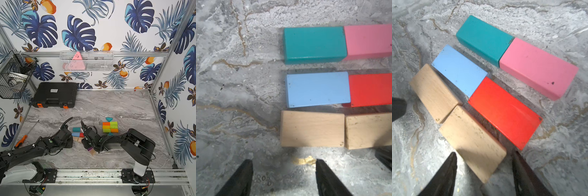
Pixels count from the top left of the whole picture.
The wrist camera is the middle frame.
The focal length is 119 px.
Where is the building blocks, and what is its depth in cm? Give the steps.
Pixel: (375, 89)
Endpoints: (375, 74), (376, 105)
Size in the image = √((376 − 375)² + (105 − 74)²) = 31 px
Actual size ≈ 2.9 cm
Distance = focal length × actual size / size in the image = 119 × 2.9 / 31 = 11.1 cm
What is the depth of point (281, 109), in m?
0.120
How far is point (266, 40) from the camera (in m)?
0.122
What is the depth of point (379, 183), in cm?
12.6
